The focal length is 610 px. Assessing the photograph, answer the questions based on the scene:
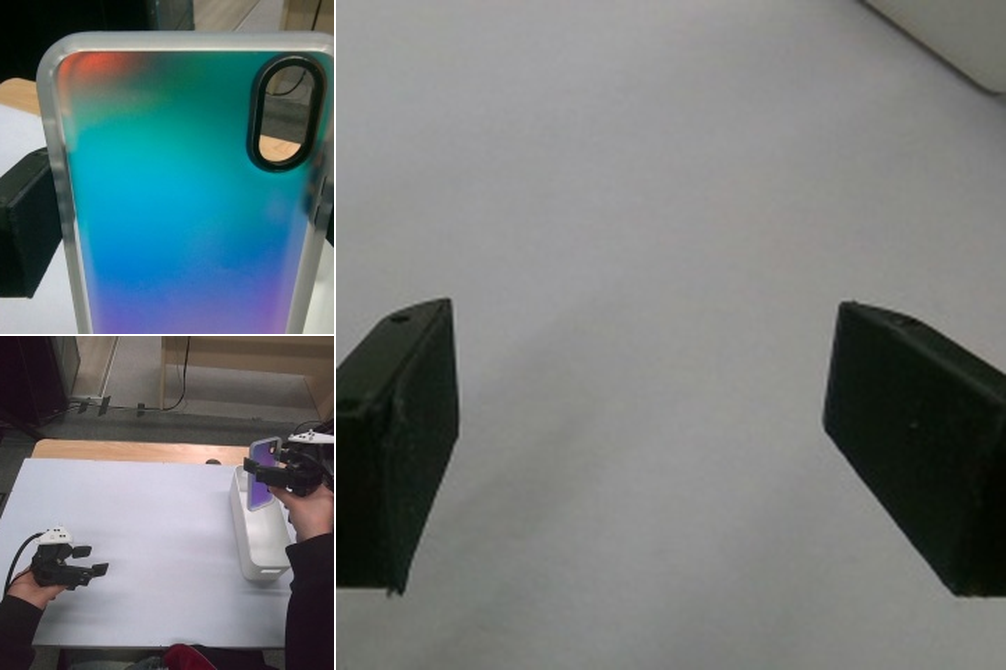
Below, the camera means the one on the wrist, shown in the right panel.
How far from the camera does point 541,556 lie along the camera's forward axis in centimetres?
14.5

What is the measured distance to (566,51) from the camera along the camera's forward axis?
0.246 m

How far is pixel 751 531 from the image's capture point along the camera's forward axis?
0.170m

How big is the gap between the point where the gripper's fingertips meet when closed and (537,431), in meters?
0.061

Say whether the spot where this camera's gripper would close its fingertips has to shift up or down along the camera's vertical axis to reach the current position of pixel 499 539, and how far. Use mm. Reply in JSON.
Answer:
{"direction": "down", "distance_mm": 48}

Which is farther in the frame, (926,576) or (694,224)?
(694,224)

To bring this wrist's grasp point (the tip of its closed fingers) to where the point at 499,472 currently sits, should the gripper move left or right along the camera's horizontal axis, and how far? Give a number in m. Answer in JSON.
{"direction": "left", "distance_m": 0.037}

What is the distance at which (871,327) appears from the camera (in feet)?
0.330

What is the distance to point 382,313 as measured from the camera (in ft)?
0.522

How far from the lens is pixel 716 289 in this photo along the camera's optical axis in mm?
210

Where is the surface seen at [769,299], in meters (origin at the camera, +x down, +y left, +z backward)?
(-0.012, -0.033, -0.217)

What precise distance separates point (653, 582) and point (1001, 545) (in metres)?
0.092

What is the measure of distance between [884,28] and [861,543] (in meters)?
0.288

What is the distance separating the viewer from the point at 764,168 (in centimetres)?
25.2

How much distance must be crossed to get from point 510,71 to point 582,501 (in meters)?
0.167

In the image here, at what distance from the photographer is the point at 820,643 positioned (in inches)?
6.37

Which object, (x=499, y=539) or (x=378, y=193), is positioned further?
(x=378, y=193)

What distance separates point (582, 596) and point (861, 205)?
19.3cm

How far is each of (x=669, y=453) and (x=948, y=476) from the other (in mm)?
97

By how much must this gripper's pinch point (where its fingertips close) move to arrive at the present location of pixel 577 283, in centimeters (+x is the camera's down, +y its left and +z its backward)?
(-1.8, 2.3, -7.8)

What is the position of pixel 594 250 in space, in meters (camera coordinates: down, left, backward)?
(-0.028, 0.026, -0.199)

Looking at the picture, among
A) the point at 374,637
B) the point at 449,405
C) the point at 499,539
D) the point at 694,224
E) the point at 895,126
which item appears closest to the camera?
the point at 449,405

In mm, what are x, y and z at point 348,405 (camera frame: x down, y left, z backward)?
(8, 38, -66)

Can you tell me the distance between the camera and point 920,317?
241mm

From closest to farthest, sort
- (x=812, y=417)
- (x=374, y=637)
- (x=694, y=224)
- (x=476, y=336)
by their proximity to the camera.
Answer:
(x=374, y=637) < (x=476, y=336) < (x=812, y=417) < (x=694, y=224)

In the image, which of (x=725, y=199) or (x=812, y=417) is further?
(x=725, y=199)

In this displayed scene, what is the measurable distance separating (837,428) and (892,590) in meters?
0.089
